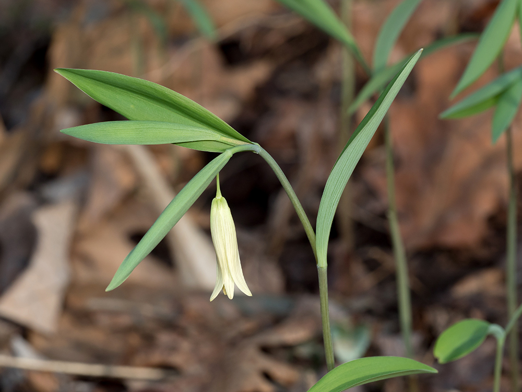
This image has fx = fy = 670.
Is it the case that the drooping bell-shaped flower located at [226, 249] lies farther from the camera than the spot at pixel [398, 19]?
Answer:
no
The spot at pixel [341, 167] — depth, in centimeters?
Answer:
13.5
What's the camera's distance to the spot at pixel [478, 330], in centimeters?
Answer:
16.4
What depth would a depth sensor at the camera report for the spot at pixel [87, 130], in centimeters?
Answer:
13.1
